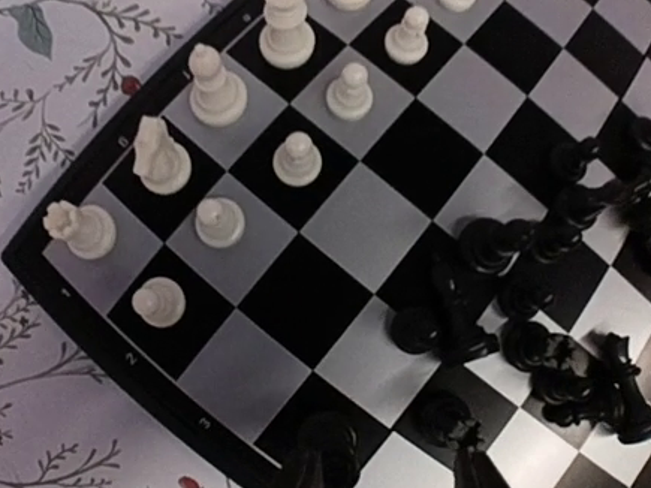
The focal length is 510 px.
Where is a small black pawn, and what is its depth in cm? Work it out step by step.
Pixel: (413, 327)
Endpoints: (391, 337), (439, 325)
Size in the image = √((439 - 391)² + (337 - 325)²) = 49 px
Real size ≈ 1.6 cm
Depth = focal length · real size / size in the image = 510 · 1.6 / 49 = 16.7 cm
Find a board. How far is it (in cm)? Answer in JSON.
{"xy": [566, 48], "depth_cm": 19.6}
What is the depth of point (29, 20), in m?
0.18
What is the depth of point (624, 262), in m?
0.18
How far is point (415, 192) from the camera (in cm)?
17.2
